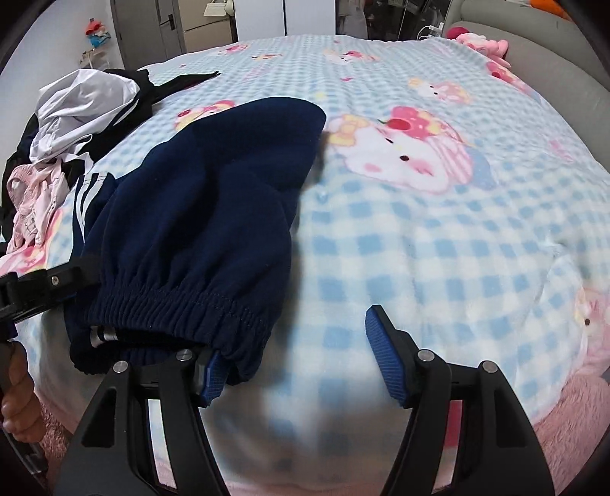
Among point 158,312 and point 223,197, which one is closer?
point 158,312

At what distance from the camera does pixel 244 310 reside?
0.330 feet

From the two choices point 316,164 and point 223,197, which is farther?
point 316,164

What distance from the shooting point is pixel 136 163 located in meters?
0.232

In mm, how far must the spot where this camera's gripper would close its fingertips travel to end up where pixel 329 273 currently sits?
27

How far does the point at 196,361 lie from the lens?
0.073 metres

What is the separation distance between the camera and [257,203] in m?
0.139

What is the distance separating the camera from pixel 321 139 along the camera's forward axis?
238 millimetres

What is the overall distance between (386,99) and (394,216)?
29.8 cm

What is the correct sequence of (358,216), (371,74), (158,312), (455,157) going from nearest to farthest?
1. (158,312)
2. (358,216)
3. (455,157)
4. (371,74)

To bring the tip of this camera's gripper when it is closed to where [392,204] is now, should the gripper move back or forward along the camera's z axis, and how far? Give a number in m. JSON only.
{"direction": "forward", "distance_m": 0.025}

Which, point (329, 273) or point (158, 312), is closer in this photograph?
point (158, 312)

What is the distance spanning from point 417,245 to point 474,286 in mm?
47

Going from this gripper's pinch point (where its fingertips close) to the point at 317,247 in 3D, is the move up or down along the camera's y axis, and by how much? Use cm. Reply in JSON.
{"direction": "up", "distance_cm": 3.8}

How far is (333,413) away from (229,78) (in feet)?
2.174

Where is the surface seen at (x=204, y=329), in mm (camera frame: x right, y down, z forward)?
(-42, 34, 90)

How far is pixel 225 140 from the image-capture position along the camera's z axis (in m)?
0.158

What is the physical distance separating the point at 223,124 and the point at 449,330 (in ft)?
0.687

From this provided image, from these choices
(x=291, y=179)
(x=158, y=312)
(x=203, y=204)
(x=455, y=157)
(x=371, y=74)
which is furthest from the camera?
(x=371, y=74)

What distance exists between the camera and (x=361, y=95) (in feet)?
1.087

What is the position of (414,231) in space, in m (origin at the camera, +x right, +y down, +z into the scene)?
(0.073, -0.012, 0.142)

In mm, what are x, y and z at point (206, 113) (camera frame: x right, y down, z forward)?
(-150, -209, 296)

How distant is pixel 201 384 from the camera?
0.063 metres

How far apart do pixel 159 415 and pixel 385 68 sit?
2.475 ft

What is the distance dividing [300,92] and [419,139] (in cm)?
22.4

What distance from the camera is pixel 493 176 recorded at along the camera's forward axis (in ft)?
0.601

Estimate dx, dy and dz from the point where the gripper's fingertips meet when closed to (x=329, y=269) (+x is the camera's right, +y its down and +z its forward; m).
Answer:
(0.014, -0.025, 0.005)
